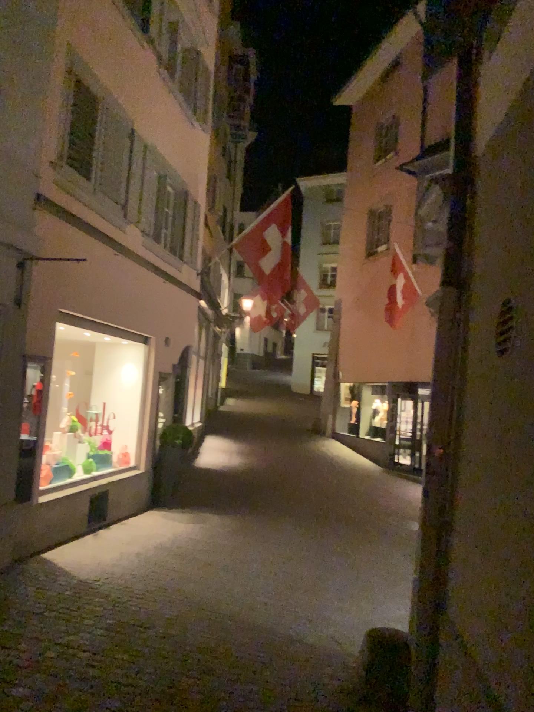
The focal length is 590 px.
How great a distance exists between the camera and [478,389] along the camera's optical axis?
9.49 feet

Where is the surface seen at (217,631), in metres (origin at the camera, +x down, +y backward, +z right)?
(2.24, -4.68, -0.39)

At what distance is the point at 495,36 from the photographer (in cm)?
294

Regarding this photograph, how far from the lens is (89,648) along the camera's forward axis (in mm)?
4117

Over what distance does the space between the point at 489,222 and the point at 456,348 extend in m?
0.69

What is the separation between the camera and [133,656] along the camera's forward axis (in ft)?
13.4

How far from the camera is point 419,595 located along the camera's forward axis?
11.2 feet

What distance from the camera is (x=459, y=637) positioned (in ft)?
8.71

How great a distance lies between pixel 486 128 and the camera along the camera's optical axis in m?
3.04

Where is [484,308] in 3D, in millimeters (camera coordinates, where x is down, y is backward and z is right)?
(-203, -3035, 1121)

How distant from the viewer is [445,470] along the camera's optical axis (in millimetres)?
3385

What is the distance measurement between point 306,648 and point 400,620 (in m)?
0.90

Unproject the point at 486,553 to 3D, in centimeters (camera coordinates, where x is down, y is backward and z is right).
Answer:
(87, -251, 94)

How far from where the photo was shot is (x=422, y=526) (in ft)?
11.4
